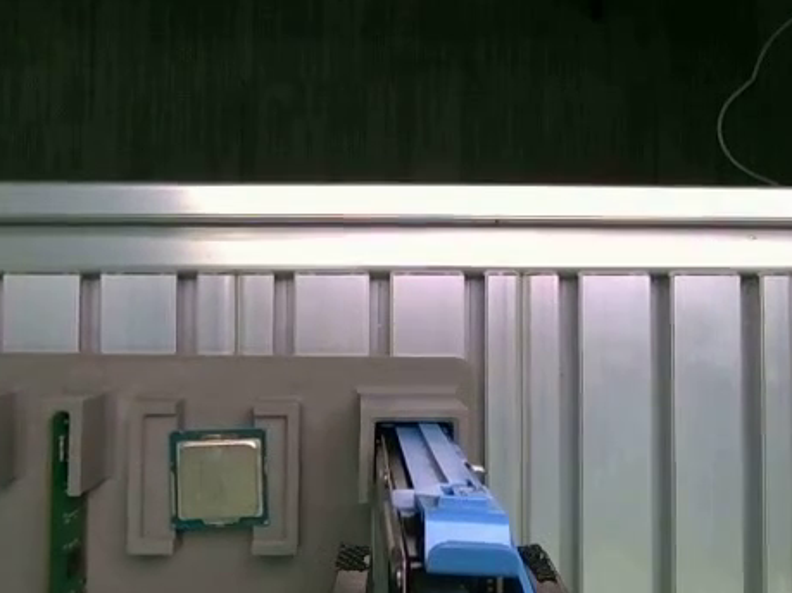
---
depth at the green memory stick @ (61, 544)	247 mm.
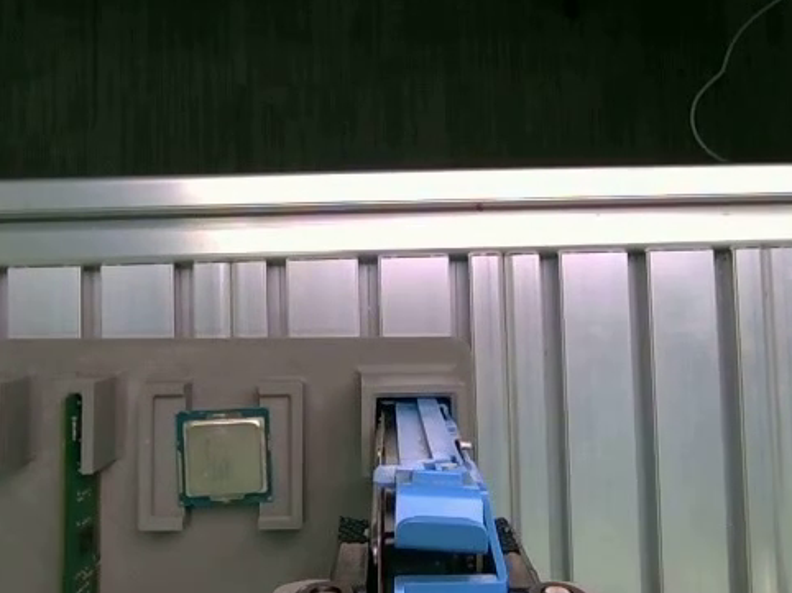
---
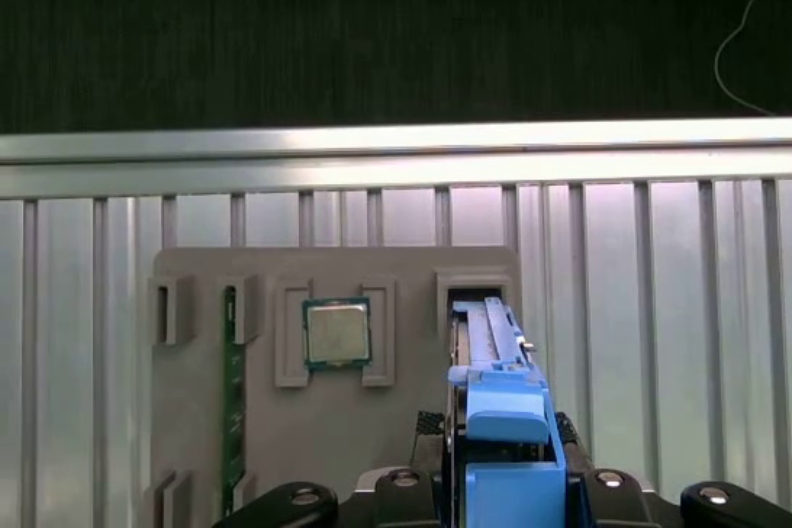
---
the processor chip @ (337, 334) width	36 mm.
